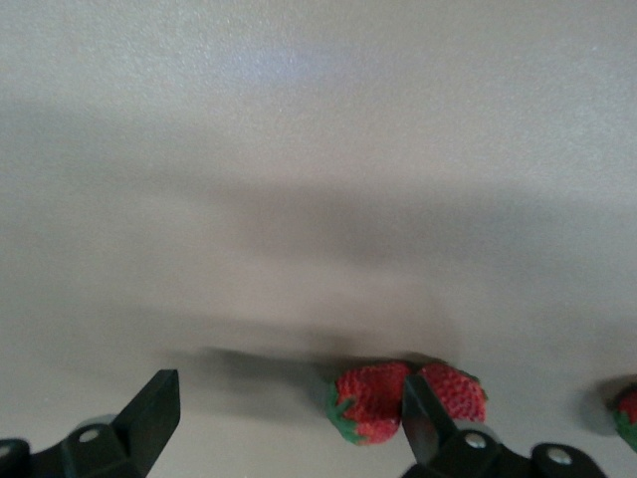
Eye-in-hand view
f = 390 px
How far into the scene is pixel (105, 356), counting from the camera?
a. 9.9 cm b. 17.1 cm
b
Find the depth of pixel (77, 131).
a. 3.0 cm b. 6.6 cm c. 14.4 cm
c
need distance pixel (105, 356) to pixel (77, 131)
a. 14.8 cm b. 22.6 cm c. 9.7 cm
c
Is pixel (594, 170) more distant from the camera than 30 cm?
a. Yes b. No
b
Is it pixel (530, 300) or pixel (530, 76) that's closer to the camera?
a. pixel (530, 300) b. pixel (530, 76)
b
What's the depth of pixel (521, 377) in this frame?
a. 28.1 cm b. 73.5 cm c. 45.4 cm d. 17.4 cm
d
So how far away from us is pixel (431, 236) in this picture?
a. 15.6 cm b. 10.9 cm c. 7.7 cm d. 5.4 cm
a
